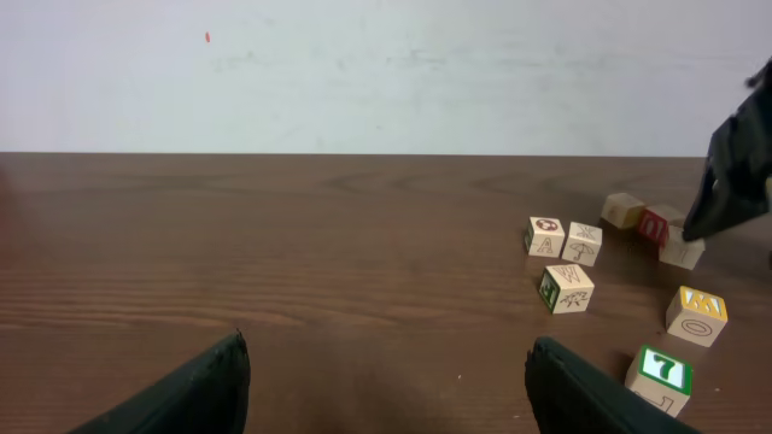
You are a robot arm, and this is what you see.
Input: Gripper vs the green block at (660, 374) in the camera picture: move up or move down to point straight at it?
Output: Looks like down.
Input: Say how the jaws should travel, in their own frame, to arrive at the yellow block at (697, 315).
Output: Go 9.4 in right, 5.0 in down and 6.5 in forward.
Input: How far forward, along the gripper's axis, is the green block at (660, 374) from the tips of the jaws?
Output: 4.3 in along the approach axis.
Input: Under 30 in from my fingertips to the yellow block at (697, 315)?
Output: yes
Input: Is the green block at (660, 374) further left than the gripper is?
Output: no
